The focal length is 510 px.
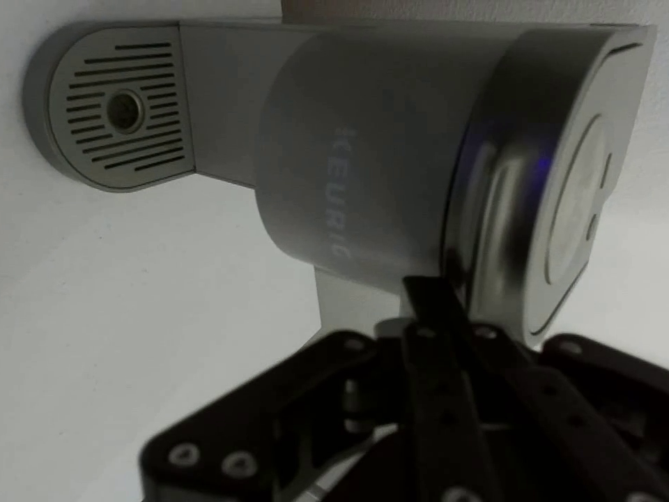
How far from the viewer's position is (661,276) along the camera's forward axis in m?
0.61

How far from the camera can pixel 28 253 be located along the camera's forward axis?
340 mm

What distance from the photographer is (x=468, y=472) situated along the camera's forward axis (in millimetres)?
73

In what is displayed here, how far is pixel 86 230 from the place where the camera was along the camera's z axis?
0.37 m

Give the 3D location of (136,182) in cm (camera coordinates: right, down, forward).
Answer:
(-13.8, -4.8, 36.0)

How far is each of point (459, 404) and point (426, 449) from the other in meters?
0.02

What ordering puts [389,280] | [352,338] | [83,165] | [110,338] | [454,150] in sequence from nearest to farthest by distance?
[352,338] < [454,150] < [389,280] < [83,165] < [110,338]

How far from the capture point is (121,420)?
44.5cm

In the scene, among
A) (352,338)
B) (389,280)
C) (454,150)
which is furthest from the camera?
(389,280)

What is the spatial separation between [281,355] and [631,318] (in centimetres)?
45.1

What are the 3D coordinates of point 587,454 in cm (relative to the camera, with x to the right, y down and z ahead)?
(3.8, 3.1, 7.7)

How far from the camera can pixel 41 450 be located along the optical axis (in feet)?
1.28

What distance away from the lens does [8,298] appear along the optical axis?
33.8 centimetres

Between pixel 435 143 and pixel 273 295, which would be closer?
pixel 435 143

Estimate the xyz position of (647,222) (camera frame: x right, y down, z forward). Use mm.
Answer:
(362, -33, 589)

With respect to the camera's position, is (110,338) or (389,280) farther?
(110,338)

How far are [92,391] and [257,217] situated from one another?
8.36 inches

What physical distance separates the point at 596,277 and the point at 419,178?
22.51 inches

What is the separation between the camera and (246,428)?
0.09 meters

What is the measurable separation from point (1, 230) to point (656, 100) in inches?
23.47

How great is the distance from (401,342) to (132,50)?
292mm

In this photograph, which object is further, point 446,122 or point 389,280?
point 389,280

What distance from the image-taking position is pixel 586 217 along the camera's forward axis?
0.736 ft
